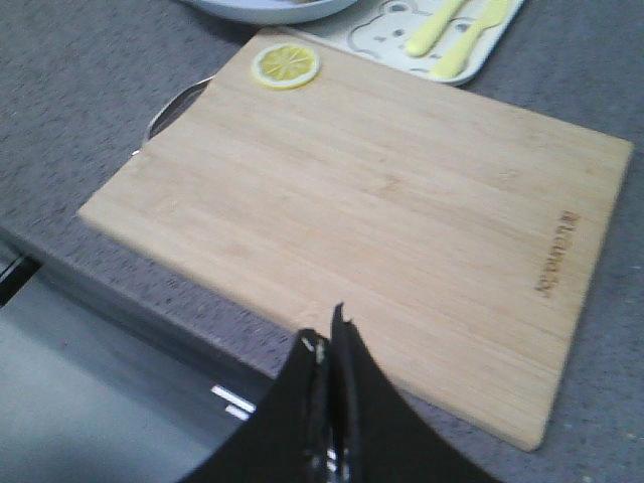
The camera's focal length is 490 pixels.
depth from camera for the point at column 208, row 31 48.9 centimeters
How far is the point at column 389, row 301 located from the point at column 91, row 96? 32.4 centimeters
Of the two, the point at column 389, row 301 and the point at column 55, row 234, which is closest to the camera? The point at column 389, row 301
The point at column 547, row 62 or the point at column 538, row 153: which one is farther away from the camera? The point at column 547, row 62
